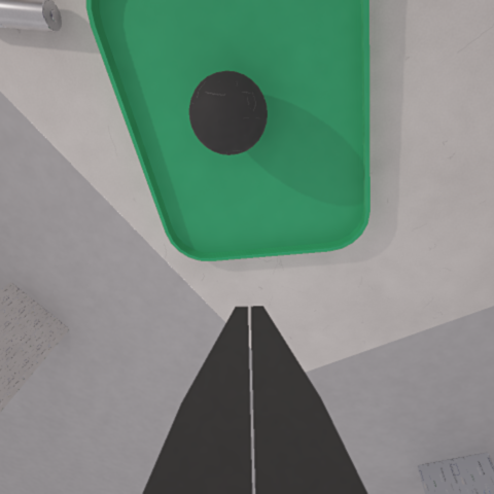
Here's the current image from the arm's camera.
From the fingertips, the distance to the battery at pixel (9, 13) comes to 195 mm.
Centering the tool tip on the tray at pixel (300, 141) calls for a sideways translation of 32 mm to the right.
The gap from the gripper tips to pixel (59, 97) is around 187 mm.
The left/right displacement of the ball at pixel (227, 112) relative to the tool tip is 8 mm to the left.
